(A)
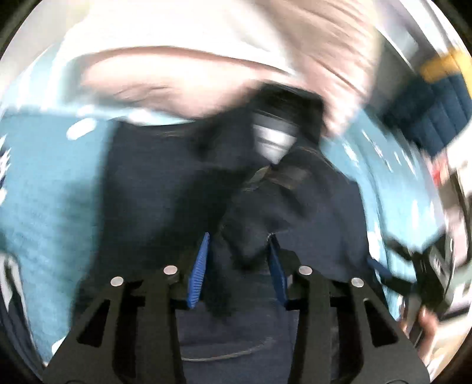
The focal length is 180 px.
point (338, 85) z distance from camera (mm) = 199
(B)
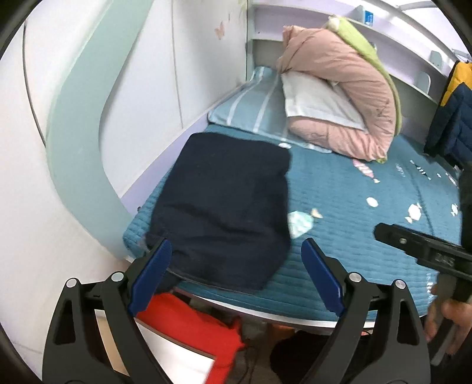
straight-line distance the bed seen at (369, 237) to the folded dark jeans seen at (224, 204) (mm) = 386
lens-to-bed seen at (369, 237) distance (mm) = 370
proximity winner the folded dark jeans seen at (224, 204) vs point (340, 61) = folded dark jeans seen at (224, 204)
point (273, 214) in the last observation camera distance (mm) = 304
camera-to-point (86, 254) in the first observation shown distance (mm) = 132
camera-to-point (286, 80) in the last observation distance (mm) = 610
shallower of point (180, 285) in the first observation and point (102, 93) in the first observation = point (180, 285) in the first observation
